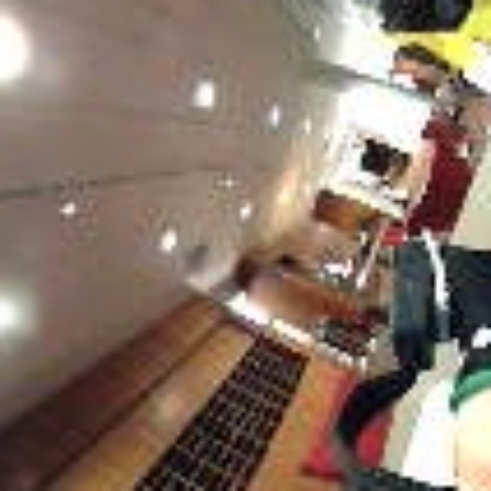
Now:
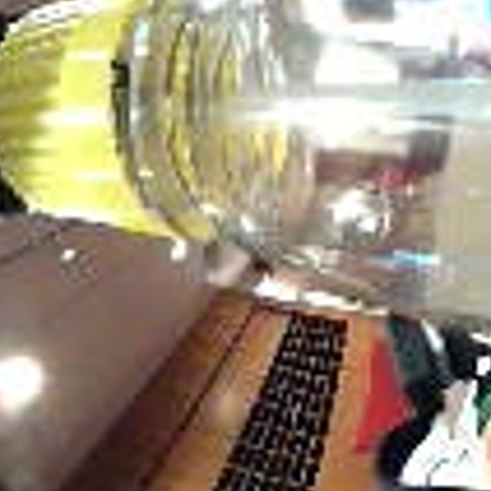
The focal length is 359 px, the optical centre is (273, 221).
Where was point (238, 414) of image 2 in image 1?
[179, 418]
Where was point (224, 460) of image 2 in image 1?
[154, 459]
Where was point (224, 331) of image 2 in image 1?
[188, 333]
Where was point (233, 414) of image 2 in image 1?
[174, 417]
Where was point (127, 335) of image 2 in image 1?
[96, 308]
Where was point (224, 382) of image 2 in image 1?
[174, 383]
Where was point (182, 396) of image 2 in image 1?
[131, 384]
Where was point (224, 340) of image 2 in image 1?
[186, 342]
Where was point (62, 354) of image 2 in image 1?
[30, 306]
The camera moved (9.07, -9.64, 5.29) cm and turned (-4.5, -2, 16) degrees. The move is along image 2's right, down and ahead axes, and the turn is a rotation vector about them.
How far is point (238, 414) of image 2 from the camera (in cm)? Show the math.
Same point in image 1: (179, 418)
Lens distortion: too large to triangulate
Estimated depth ~ 321.0 cm
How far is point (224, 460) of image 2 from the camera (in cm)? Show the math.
Same point in image 1: (154, 459)
Lens distortion: too large to triangulate
Estimated depth ~ 276.2 cm
